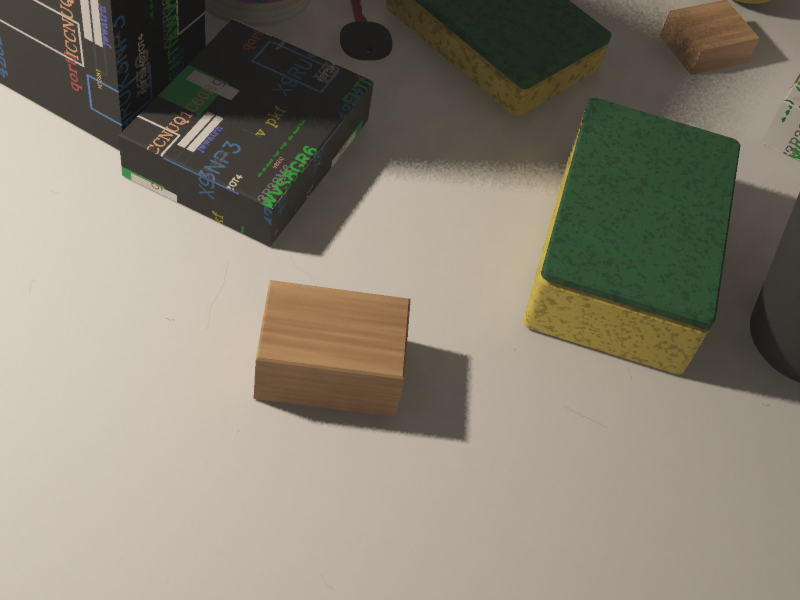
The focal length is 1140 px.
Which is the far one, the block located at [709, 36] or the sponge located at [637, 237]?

block

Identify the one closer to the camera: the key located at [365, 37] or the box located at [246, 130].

box

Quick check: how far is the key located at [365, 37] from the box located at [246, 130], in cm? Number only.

11.3

